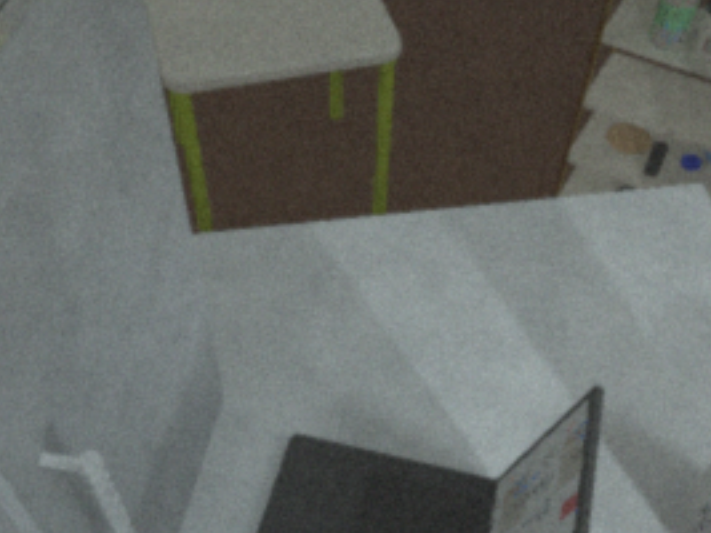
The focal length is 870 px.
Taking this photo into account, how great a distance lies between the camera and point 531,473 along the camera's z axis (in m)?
0.726

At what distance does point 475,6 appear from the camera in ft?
8.313

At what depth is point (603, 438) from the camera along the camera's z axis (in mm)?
858

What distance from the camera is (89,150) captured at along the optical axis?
0.496m

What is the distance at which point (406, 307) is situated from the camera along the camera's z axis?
967 mm

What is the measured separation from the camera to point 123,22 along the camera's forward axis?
0.522 m

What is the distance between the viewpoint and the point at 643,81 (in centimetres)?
182.2

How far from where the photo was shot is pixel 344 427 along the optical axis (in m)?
0.862
